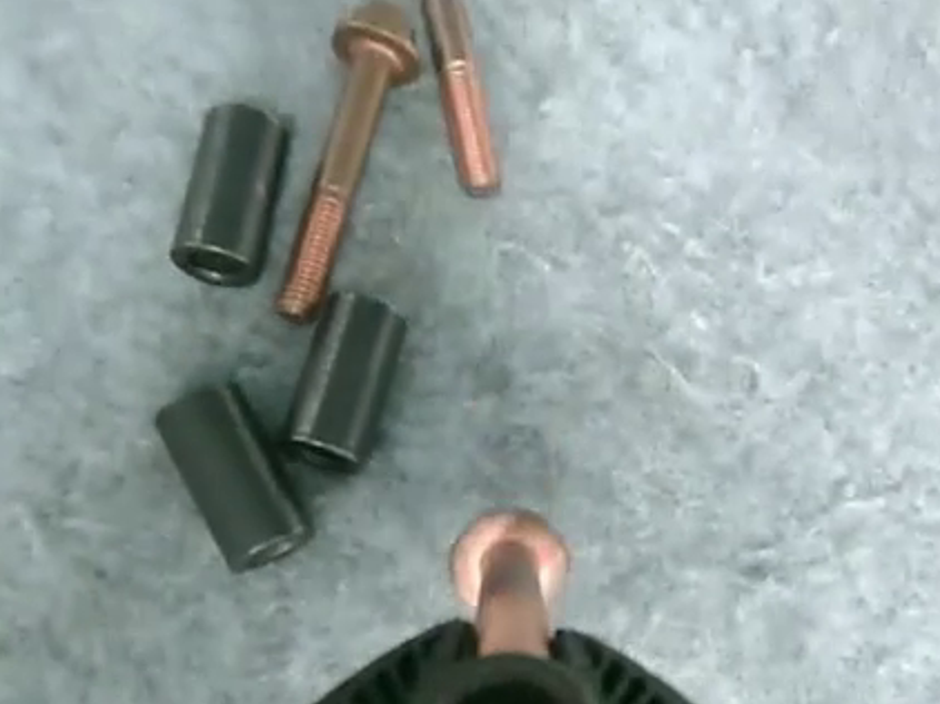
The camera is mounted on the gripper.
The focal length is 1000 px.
Q1. How long is the short dark metal sleeve at x=228, y=206 please, in meters?
A1. 0.038

Q2. For the log: distance between the short dark metal sleeve at x=228, y=206 and the copper bolt at x=373, y=41, in meters?
A2. 0.055

Q3. Can you tell how far the copper bolt at x=373, y=41 is from the camera, in meters?
A3. 0.227

